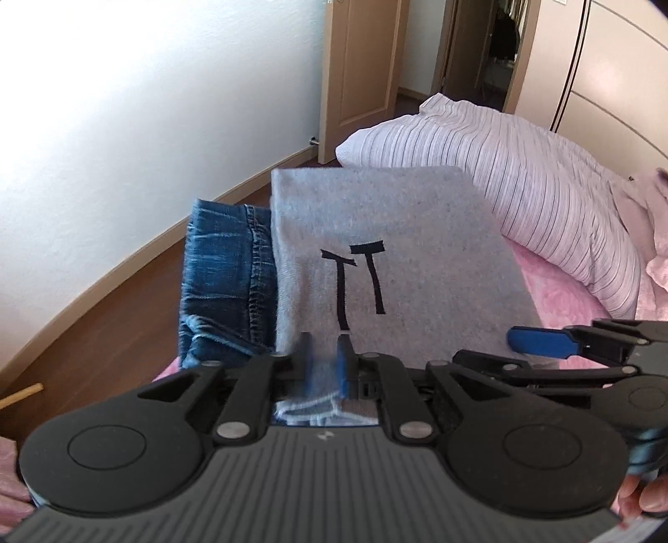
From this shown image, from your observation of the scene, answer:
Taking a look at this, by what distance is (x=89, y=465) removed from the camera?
0.129 ft

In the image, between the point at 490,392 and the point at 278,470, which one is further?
the point at 490,392

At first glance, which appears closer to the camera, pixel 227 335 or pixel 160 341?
pixel 227 335

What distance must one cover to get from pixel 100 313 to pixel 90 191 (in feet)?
1.52

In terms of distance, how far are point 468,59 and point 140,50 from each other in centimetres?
316.4

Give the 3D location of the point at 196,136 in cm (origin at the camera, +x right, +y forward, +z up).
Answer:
(-47.0, 100.3, 47.3)

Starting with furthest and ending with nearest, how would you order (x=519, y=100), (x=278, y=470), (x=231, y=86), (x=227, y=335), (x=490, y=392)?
(x=519, y=100)
(x=231, y=86)
(x=227, y=335)
(x=490, y=392)
(x=278, y=470)

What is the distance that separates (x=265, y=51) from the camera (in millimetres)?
986

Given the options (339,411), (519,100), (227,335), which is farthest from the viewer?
(519,100)

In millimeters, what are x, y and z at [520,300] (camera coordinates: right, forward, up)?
(132, 186, -22)

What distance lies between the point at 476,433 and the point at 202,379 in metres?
0.07

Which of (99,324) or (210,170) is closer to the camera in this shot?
(99,324)

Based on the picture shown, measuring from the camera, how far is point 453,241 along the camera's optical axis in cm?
21.6

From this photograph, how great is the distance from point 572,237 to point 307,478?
545mm

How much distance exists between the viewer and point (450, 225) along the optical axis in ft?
0.74

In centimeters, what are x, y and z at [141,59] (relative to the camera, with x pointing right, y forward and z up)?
(-55.5, 66.6, 61.9)

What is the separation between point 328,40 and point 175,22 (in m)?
0.65

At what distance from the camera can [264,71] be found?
1.05 meters

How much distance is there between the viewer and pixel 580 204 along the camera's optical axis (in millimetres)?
399

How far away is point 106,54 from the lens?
566mm

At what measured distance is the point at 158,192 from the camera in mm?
1003

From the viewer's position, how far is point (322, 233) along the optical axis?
0.717ft

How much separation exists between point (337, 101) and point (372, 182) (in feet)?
4.29
